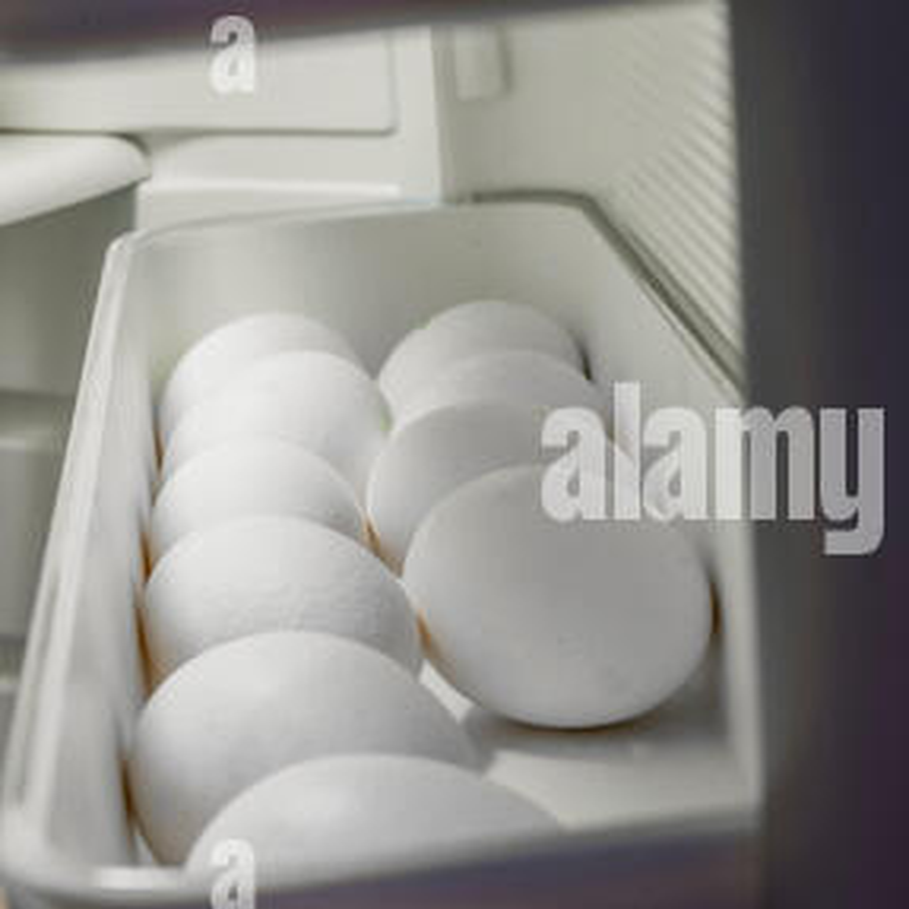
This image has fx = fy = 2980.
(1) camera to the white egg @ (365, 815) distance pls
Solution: About 426 mm.
